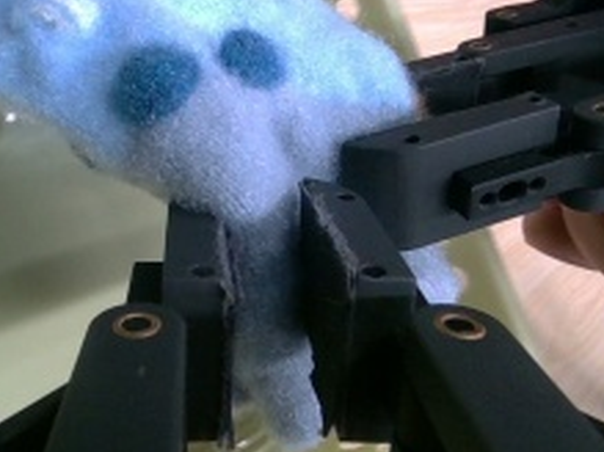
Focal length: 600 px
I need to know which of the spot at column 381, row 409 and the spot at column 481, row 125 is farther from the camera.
spot at column 481, row 125

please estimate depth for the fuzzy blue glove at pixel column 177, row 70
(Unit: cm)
8.8

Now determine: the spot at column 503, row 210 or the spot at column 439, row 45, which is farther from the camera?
spot at column 439, row 45

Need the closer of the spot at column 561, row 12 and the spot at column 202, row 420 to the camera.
spot at column 202, row 420

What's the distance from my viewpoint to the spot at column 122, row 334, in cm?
6.4

